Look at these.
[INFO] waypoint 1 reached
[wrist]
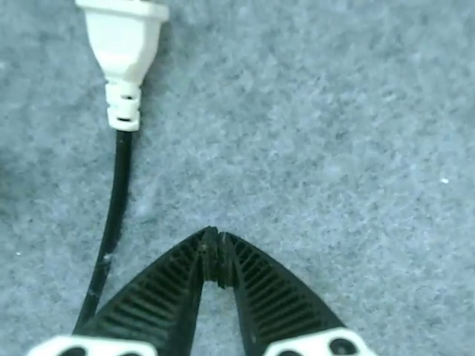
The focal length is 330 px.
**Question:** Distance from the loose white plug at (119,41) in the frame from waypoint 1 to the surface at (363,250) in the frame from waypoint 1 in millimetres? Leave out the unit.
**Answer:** 110

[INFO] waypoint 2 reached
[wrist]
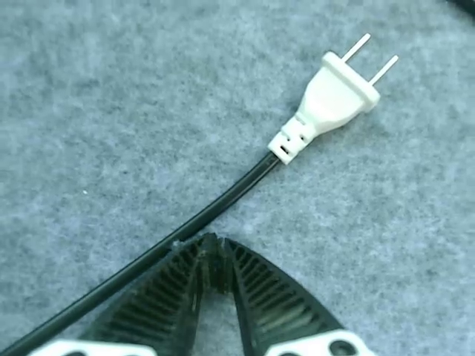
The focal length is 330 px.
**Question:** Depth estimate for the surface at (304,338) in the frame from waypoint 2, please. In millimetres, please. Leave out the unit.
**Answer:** 78

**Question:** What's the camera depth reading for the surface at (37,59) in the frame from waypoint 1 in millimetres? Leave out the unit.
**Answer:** 117

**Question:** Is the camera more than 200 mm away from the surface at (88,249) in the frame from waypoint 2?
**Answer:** No.

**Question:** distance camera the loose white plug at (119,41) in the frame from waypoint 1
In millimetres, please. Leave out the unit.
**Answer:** 101

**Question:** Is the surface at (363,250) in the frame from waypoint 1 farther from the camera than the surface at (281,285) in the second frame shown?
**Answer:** Yes.

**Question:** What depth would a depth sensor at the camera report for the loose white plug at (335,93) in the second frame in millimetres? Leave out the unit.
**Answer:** 118

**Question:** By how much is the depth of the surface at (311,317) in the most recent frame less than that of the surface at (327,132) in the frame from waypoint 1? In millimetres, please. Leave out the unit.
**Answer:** 32

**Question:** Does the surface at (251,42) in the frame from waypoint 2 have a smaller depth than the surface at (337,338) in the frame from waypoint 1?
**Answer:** No.

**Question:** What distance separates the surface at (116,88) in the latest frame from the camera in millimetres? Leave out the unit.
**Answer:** 129

